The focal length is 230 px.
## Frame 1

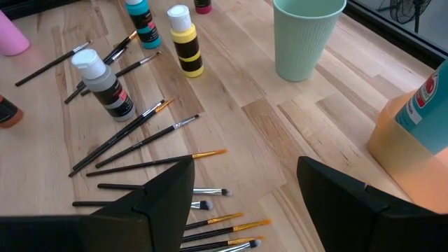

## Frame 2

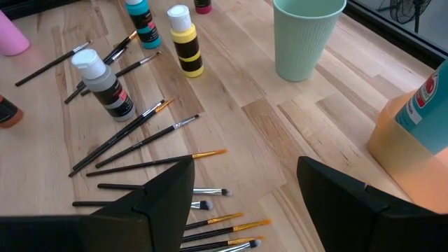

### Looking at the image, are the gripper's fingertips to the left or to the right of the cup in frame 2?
Left

